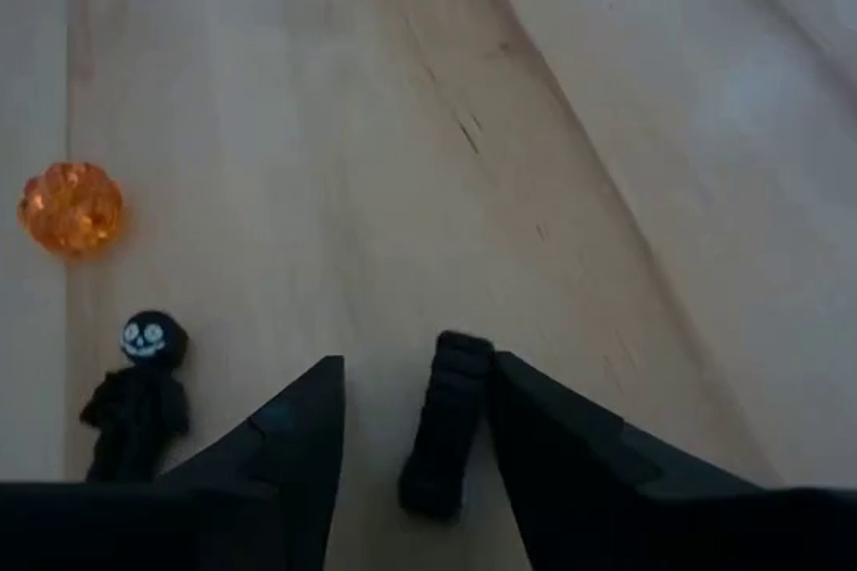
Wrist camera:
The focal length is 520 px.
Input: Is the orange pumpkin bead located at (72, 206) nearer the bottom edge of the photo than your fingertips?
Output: no
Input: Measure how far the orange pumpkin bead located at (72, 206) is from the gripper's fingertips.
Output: 87 millimetres
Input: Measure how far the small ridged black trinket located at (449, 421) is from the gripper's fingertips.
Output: 14 millimetres
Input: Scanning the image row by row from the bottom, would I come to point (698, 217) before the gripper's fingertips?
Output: no
